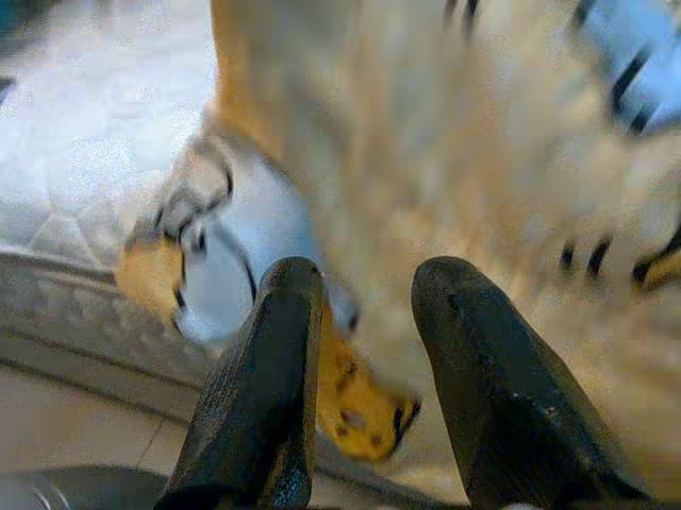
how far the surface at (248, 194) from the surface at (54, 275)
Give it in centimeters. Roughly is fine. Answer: 34
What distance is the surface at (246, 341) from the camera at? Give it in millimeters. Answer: 68
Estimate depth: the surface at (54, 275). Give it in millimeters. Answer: 501
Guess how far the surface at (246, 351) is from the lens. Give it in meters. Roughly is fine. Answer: 0.07
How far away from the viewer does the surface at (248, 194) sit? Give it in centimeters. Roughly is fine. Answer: 31
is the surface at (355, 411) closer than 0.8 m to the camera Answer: Yes
